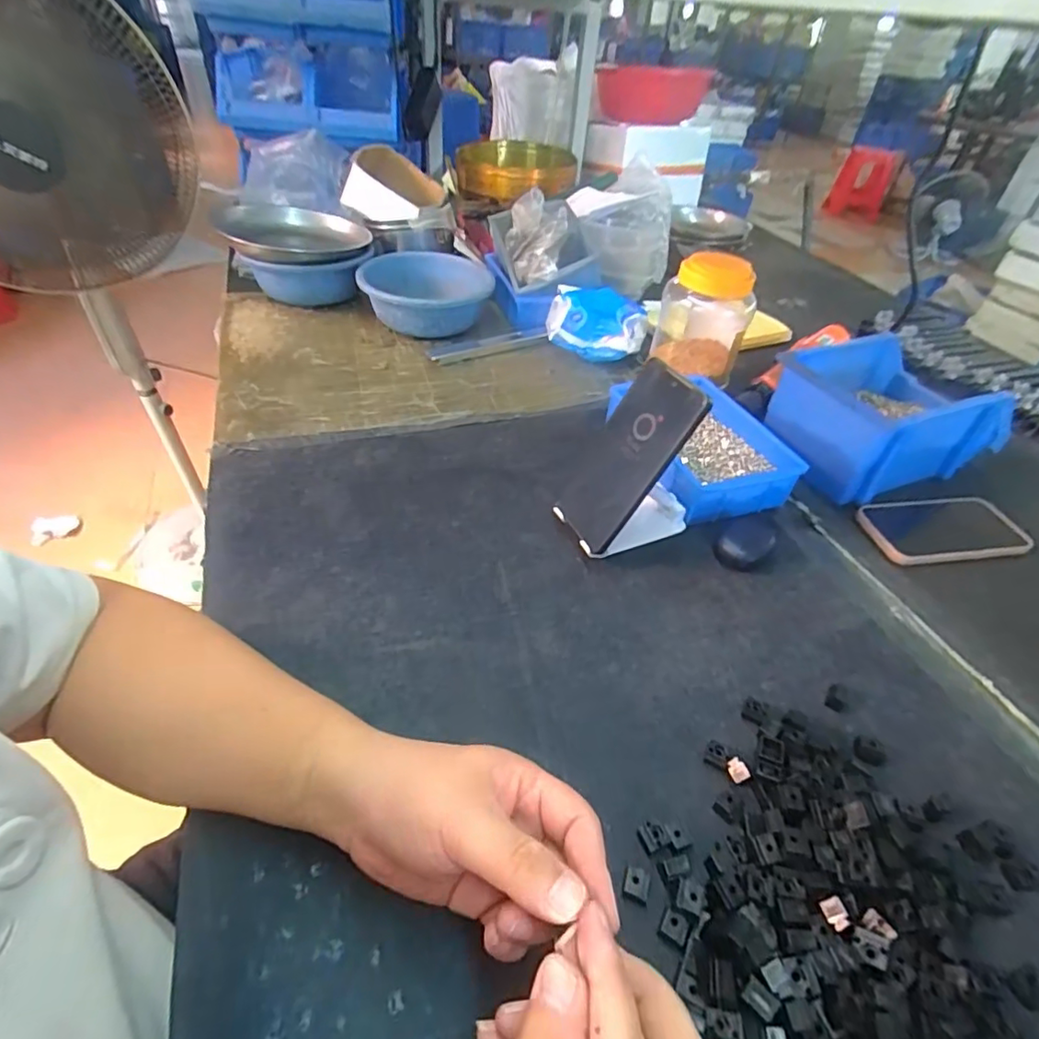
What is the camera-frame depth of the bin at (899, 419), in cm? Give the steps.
Edges: (780, 439), (1012, 395)
Real size across the line of sight ≈ 27.5 cm
Size in pixels = √((1012 - 780)² + (439 - 395)²) = 236 px
Focal length ≈ 560 px
Depth = focal length · real size / size in pixels = 560 · 27.5 / 236 = 65.3 cm
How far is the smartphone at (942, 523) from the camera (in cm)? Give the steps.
Edges: (867, 537), (1021, 527)
Real size across the line of sight ≈ 15.9 cm
Size in pixels = √((1021 - 867)² + (537 - 527)²) = 154 px
Depth = focal length · real size / size in pixels = 560 · 15.9 / 154 = 57.8 cm
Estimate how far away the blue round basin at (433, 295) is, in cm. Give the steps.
Edges: (356, 284), (494, 284)
Real size across the line of sight ≈ 20.9 cm
Size in pixels = 494 - 356 = 138 px
Depth = focal length · real size / size in pixels = 560 · 20.9 / 138 = 84.8 cm
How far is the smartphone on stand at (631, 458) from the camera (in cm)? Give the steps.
Edges: (687, 378), (574, 535)
Real size across the line of sight ≈ 17.3 cm
Size in pixels = √((687 - 574)² + (535 - 378)²) = 193 px
Depth = focal length · real size / size in pixels = 560 · 17.3 / 193 = 50.2 cm
